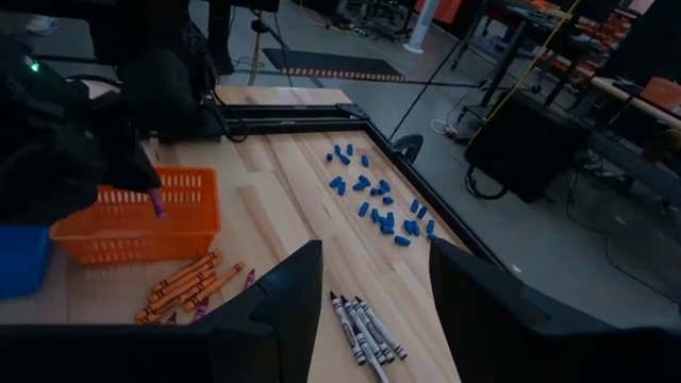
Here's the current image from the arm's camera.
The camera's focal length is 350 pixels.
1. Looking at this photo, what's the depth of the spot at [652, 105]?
2.050 meters
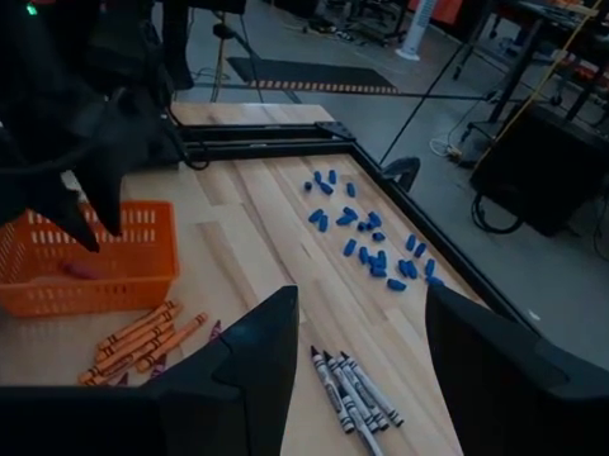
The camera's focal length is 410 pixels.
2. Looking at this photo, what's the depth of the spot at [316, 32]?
4.285 meters
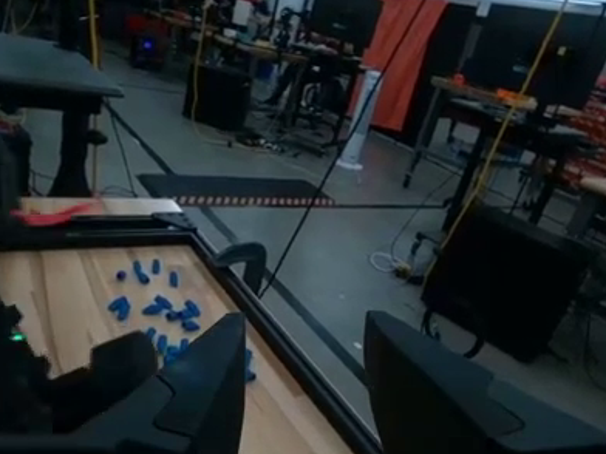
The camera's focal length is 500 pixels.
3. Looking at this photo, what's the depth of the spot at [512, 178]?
4.959 meters
